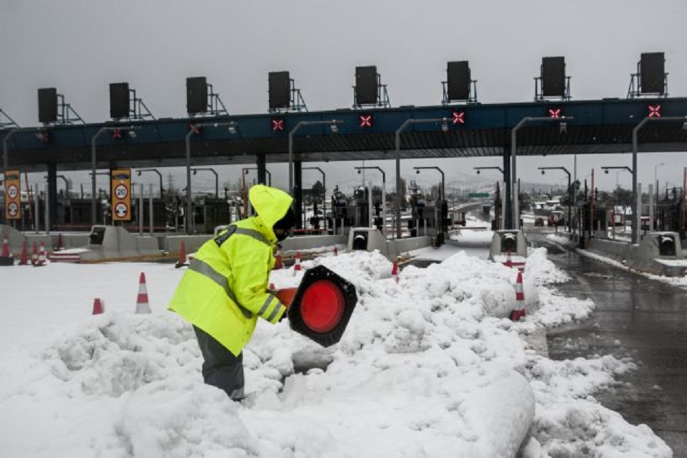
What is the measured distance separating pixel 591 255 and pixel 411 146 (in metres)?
12.6

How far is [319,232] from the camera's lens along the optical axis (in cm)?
4881

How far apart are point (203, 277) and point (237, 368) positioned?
2.59 feet

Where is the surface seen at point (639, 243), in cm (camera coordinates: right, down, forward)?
(1106, 55, 2450)

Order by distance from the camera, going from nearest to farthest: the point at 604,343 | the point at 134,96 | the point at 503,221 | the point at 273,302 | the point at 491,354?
the point at 273,302, the point at 491,354, the point at 604,343, the point at 503,221, the point at 134,96

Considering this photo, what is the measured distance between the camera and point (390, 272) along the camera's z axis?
16.3m

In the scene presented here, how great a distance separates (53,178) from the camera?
43.9m

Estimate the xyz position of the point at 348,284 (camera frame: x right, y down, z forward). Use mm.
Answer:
(34, 419, 4918)

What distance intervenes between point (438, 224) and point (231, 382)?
3618 cm

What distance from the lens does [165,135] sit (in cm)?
3675

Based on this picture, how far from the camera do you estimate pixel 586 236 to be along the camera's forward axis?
164ft

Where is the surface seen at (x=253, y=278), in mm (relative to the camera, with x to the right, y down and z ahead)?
(-619, 342, 4535)

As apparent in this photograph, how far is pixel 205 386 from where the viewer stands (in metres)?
3.65

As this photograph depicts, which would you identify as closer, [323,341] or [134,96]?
[323,341]

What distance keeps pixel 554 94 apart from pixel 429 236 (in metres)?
11.9

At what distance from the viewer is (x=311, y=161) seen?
167 feet

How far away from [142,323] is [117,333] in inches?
25.7

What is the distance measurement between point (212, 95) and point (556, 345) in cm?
2957

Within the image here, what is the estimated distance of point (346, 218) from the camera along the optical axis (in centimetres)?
4294

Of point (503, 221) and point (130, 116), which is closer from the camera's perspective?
point (503, 221)

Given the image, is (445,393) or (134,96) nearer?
(445,393)

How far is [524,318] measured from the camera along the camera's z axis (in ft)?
37.6

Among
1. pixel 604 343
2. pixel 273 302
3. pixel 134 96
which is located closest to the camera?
pixel 273 302
